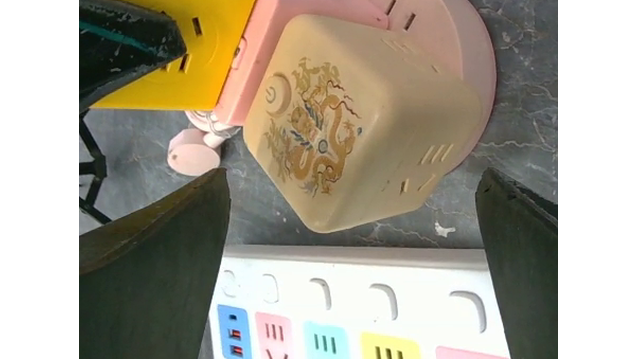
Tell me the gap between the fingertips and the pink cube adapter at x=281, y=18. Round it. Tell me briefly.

The pink cube adapter at x=281, y=18 sits 6 cm from the gripper's fingertips.

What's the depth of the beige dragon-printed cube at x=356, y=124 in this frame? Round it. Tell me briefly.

The beige dragon-printed cube at x=356, y=124 lies at roughly 13 cm from the camera.

